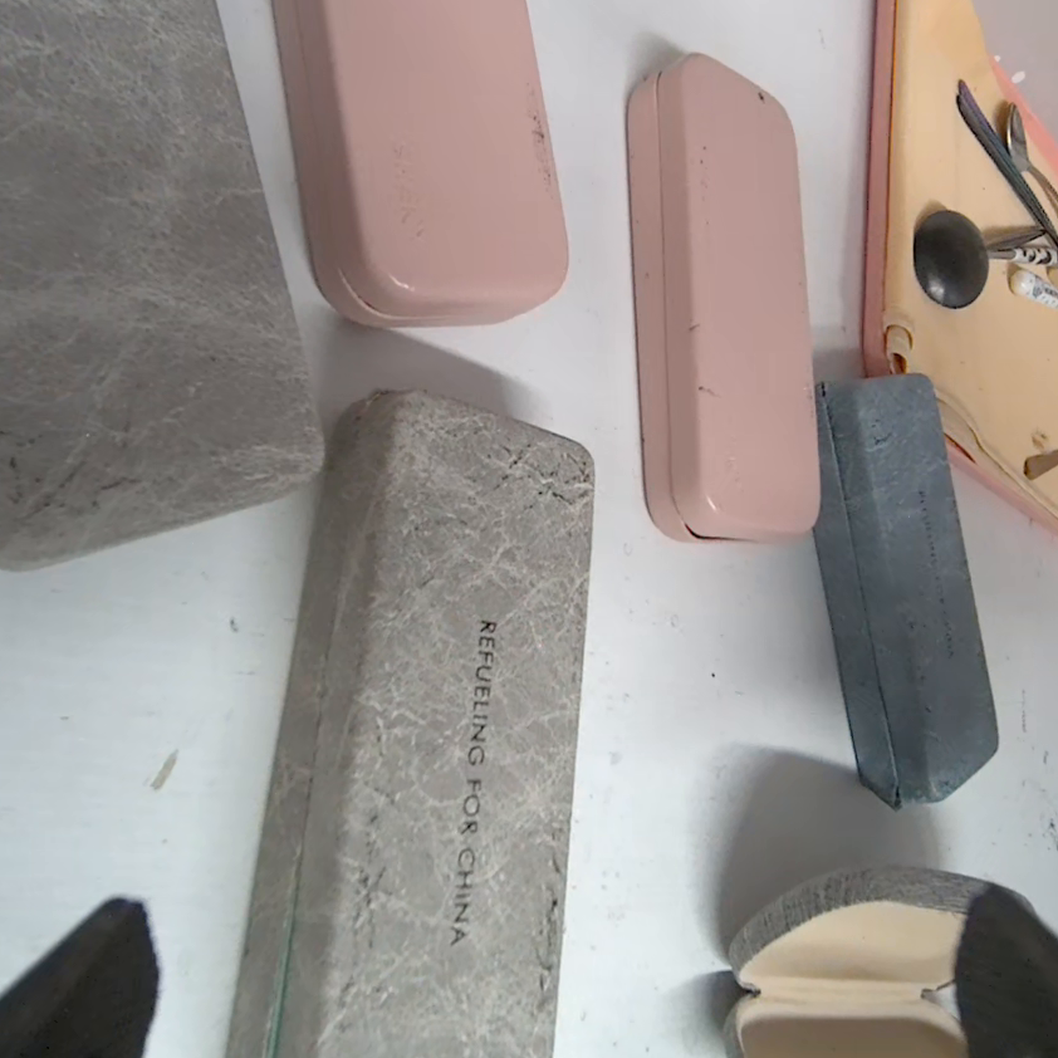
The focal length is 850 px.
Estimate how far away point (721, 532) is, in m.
0.282
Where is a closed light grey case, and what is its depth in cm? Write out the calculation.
Location: (419, 782)
Edge pixels: (269, 790), (570, 839)
Span in pixels = √((570 - 269)² + (839 - 790)²) = 305 px
Physical span ≈ 7.3 cm
Depth = focal length · physical span / span in pixels = 850 · 7.3 / 305 = 20.3 cm
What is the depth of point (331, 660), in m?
0.192
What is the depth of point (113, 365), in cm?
15.7
